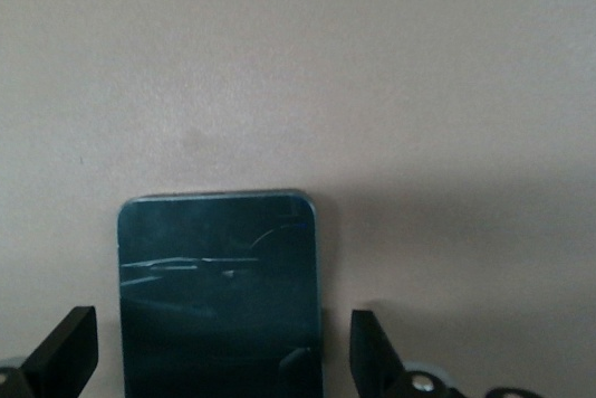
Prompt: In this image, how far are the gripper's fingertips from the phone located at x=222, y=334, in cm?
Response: 0.9cm

